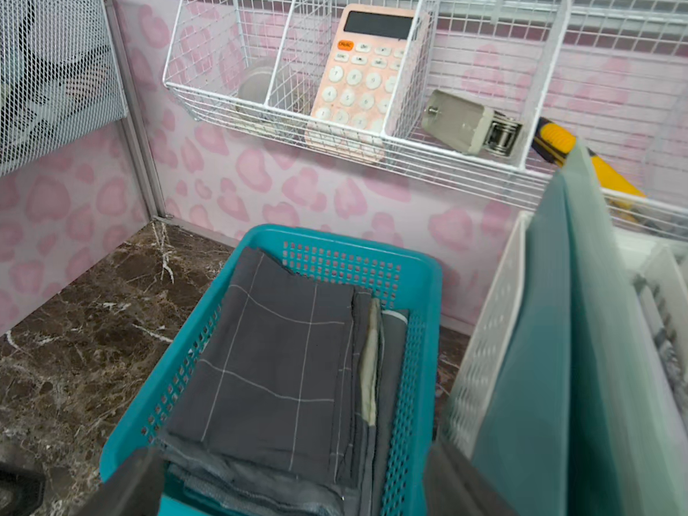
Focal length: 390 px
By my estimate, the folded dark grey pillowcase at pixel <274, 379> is 41.4 centimetres from the camera.
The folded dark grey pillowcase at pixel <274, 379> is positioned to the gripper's left.
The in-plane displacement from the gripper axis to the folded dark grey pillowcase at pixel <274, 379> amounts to 1.8 centimetres left and 21.5 centimetres down.
